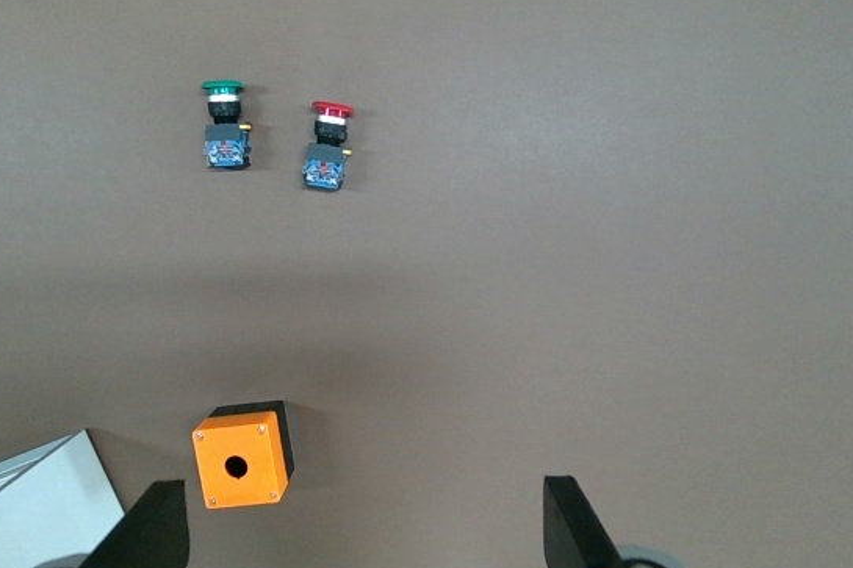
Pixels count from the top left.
Depth reading at the orange box @ (240, 445) in meters? Round it.
Around 0.56 m.
In which lateral direction, left or right, does the orange box @ (240, 445) sit relative to the gripper?
Left.
